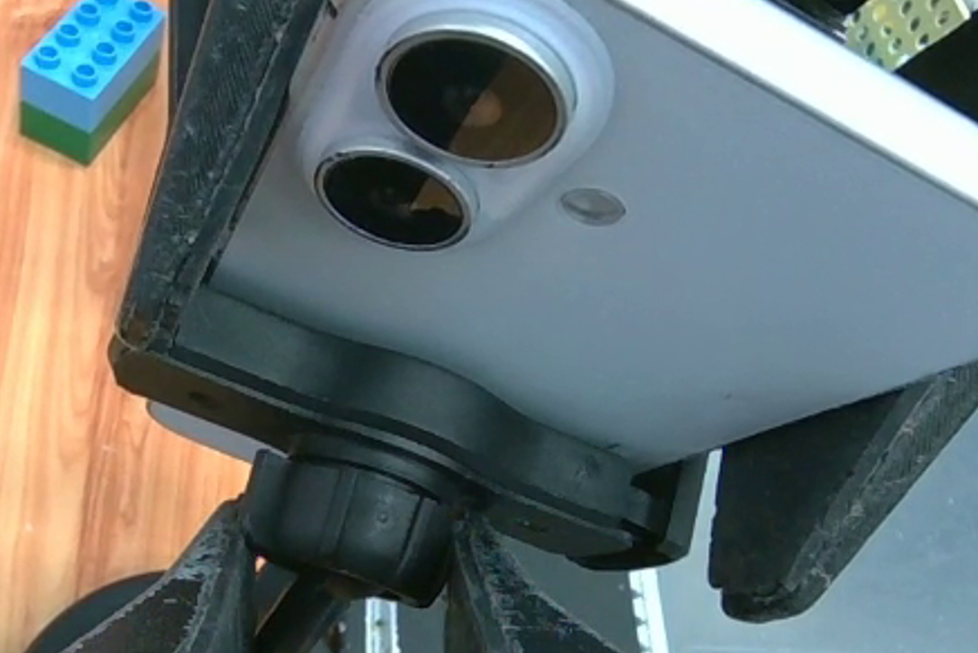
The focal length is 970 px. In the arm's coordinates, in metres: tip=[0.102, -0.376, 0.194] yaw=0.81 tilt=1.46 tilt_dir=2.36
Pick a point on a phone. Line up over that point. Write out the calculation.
Phone: at (613, 198)
Where the gripper would land: (354, 528)
Error right in the picture ≈ 0.004 m
Error up in the picture ≈ -0.002 m
Picture right, in the arm's axes = (cos(yaw), sin(yaw)) = (cos(0.81), sin(0.81)) = (0.689, 0.724)
Picture up, in the arm's axes = (-sin(yaw), cos(yaw)) = (-0.724, 0.689)
Move = error right · picture right + error up · picture up = 0.004 · (0.689, 0.724) + (-0.002) · (-0.724, 0.689) = (0.004, 0.002) m
Target = tip + move = (0.102, -0.376) + (0.004, 0.002) = (0.106, -0.374) m
Distance to move = √(0.004² + 0.002²) = 0.004 m
Lined up to begin with (within 0.02 m)? 0.004 < 0.02, so yes
